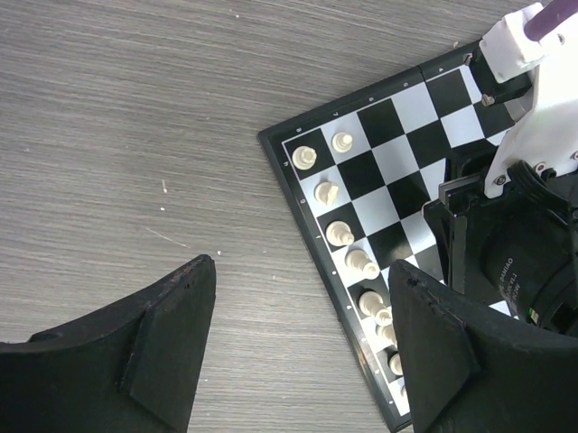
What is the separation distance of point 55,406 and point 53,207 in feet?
0.929

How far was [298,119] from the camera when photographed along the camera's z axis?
0.995ft

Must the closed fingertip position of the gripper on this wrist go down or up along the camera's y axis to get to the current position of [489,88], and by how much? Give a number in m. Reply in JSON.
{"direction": "up", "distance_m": 0.073}

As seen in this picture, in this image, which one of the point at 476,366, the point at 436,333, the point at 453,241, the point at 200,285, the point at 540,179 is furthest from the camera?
the point at 453,241

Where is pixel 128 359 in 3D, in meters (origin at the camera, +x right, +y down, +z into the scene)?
(-0.032, 0.029, 0.079)

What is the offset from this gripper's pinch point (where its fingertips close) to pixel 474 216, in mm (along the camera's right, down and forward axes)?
(84, -19, 32)

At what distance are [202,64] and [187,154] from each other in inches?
2.79

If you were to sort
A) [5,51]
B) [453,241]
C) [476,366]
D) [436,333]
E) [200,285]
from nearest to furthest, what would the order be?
[476,366]
[436,333]
[200,285]
[453,241]
[5,51]

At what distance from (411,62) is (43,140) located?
0.973ft

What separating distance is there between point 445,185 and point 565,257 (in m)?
0.059

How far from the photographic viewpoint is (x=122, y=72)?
300 millimetres

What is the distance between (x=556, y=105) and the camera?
0.478ft

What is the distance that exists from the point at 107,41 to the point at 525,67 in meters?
0.283

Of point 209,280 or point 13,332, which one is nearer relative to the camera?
point 209,280

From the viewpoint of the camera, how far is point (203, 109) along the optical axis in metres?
0.309

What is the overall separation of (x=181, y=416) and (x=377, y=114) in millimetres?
262

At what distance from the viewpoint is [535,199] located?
6.72 inches

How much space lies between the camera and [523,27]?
0.471 ft

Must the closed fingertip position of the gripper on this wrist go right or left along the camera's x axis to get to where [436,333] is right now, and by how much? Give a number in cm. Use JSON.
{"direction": "right", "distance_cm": 3.1}

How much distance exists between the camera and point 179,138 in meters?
0.308

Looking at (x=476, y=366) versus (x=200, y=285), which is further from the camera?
(x=200, y=285)

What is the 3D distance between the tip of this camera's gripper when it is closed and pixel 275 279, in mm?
181

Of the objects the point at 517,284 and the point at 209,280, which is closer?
the point at 209,280

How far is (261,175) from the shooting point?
1.044 ft

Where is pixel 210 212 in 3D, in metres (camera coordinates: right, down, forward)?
(-0.062, -0.003, 0.316)

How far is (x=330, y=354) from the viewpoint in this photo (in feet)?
1.107

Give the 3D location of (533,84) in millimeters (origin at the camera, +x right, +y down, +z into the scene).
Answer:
(94, -51, 146)
